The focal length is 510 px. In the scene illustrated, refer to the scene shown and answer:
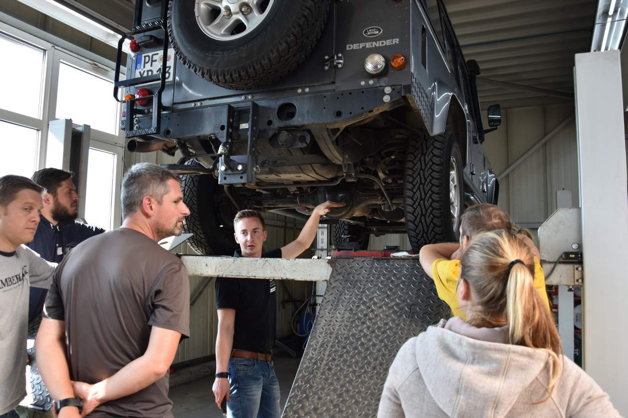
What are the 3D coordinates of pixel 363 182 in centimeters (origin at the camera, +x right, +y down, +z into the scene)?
(39, -21, 401)

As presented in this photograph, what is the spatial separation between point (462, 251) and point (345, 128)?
1.44m

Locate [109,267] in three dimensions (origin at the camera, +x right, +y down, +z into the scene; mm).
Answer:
(-666, 191, 1633)

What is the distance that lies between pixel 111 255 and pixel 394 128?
2.08 meters

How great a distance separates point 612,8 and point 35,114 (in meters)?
5.63

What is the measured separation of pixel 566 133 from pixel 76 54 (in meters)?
9.55

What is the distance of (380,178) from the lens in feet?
12.0

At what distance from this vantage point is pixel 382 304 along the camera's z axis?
2184 mm

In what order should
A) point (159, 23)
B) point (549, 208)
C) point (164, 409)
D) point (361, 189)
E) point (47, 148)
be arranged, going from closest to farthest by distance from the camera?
point (164, 409) → point (159, 23) → point (361, 189) → point (47, 148) → point (549, 208)

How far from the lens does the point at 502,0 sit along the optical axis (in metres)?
6.71

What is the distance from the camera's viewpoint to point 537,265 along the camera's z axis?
1682mm

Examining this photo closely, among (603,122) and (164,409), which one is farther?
(603,122)

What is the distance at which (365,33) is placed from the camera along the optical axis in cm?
277

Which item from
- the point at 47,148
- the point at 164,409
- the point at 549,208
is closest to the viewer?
the point at 164,409

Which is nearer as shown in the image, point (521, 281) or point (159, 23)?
point (521, 281)

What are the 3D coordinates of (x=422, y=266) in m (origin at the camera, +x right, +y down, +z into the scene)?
(0.45, 0.24, 2.12)

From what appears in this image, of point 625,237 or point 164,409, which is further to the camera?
point 625,237

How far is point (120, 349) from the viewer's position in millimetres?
1640

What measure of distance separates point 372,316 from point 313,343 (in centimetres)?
28

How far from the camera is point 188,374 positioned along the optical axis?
757 cm

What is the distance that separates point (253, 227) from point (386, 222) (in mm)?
3173

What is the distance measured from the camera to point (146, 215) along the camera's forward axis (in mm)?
1820

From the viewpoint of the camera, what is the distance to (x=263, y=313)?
319cm
